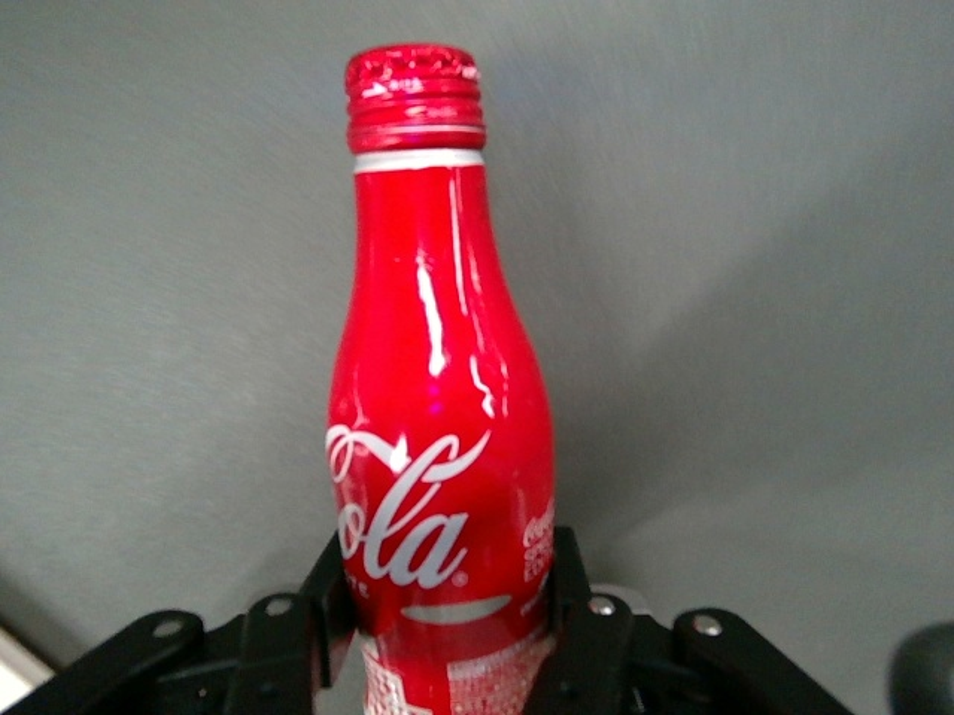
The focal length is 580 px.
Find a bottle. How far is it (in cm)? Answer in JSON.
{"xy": [438, 440], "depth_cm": 10.4}
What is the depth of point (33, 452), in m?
0.174
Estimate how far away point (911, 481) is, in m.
0.165
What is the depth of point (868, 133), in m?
0.146
